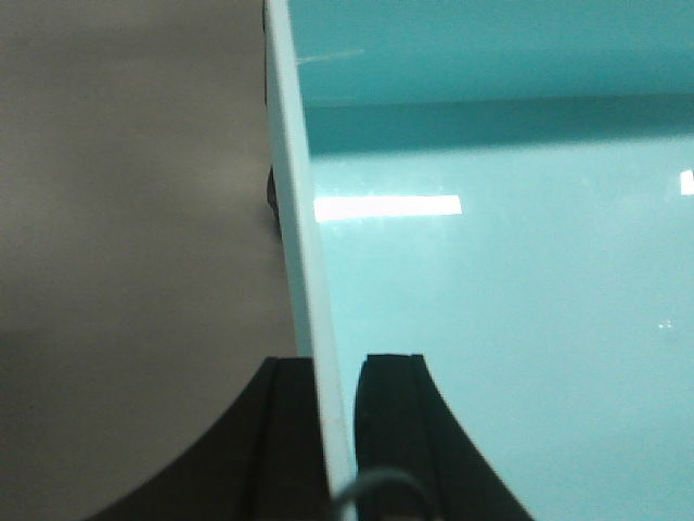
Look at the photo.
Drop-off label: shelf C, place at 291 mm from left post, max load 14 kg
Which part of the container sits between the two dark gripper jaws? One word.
Rim
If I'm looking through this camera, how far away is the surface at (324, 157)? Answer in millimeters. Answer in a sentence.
Judging by eye, the surface at (324, 157) is 231mm from the camera.
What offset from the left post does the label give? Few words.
291 mm
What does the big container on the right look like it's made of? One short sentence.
It looks like smooth, shiny plastic.
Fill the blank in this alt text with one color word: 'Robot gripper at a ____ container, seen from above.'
Teal
